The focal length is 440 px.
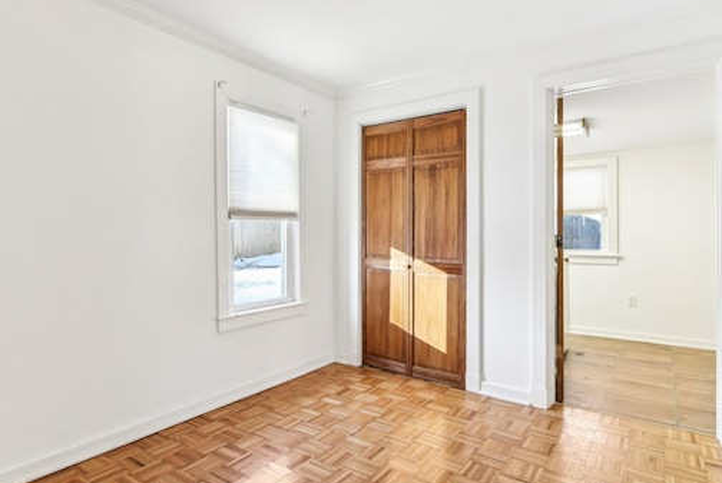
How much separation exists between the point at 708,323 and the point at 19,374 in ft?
20.9

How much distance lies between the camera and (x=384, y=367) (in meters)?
3.98

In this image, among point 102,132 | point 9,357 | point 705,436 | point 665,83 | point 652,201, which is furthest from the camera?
point 652,201

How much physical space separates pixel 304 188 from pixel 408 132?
3.30 ft

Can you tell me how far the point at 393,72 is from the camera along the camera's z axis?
12.0 ft

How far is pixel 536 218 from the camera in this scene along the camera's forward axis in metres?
3.19

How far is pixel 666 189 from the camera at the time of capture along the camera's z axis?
5500mm

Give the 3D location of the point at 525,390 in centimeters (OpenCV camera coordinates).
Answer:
(117, 107, 328)

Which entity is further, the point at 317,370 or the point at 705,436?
the point at 317,370

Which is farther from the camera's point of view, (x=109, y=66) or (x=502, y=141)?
(x=502, y=141)

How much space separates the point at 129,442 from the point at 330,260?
2.17 metres

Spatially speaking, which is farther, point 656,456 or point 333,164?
point 333,164

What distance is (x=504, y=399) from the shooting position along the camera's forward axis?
131 inches

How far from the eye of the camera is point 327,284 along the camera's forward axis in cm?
412

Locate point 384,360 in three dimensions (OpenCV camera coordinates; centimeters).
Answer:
(20, 106, 398)

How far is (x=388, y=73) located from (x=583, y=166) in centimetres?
352

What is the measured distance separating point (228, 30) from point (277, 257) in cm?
173

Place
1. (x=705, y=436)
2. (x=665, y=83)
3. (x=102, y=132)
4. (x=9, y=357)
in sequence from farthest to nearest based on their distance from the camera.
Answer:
(x=665, y=83)
(x=705, y=436)
(x=102, y=132)
(x=9, y=357)

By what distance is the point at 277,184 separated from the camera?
3.51 m

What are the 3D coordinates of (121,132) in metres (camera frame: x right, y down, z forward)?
(-1.38, -0.62, 2.45)

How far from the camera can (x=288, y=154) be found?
3.62 metres

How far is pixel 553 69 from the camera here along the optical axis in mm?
3134

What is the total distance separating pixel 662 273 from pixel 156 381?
564 cm
